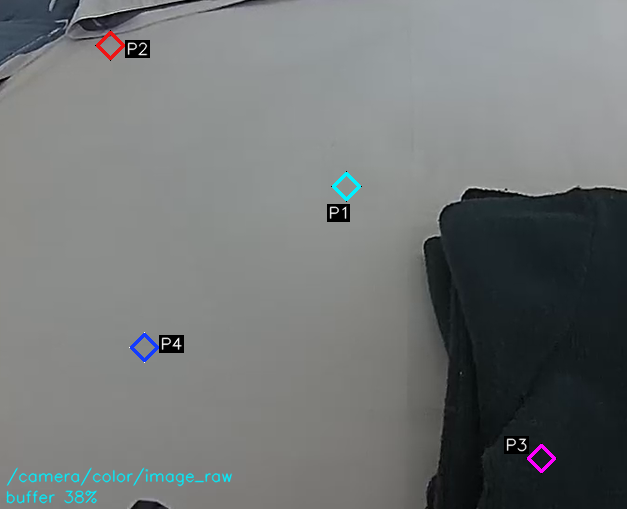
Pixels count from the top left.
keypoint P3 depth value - 18.1 centimeters
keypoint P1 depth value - 36.8 centimeters
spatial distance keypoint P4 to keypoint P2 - 60.1 centimeters
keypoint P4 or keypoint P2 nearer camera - Keypoint P4
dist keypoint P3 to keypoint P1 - 22.8 centimeters
